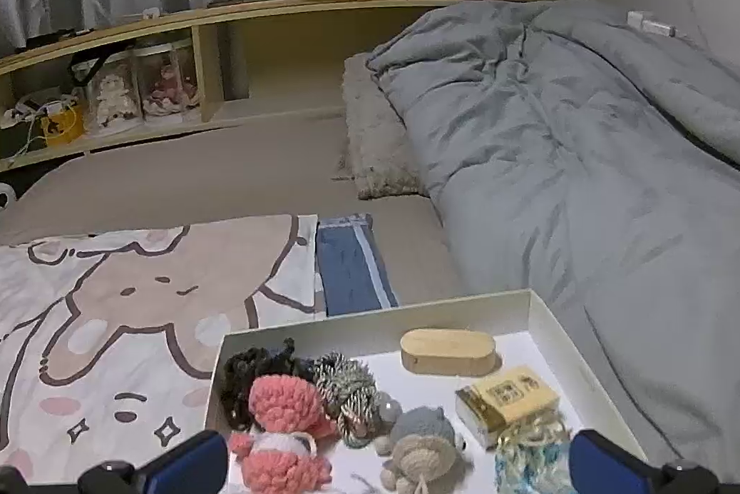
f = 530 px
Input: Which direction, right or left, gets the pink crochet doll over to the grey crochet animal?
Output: right
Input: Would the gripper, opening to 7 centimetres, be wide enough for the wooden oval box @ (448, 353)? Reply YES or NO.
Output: YES
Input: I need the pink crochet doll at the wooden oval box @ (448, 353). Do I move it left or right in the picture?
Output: right
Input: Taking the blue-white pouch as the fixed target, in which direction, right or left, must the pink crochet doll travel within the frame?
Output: right
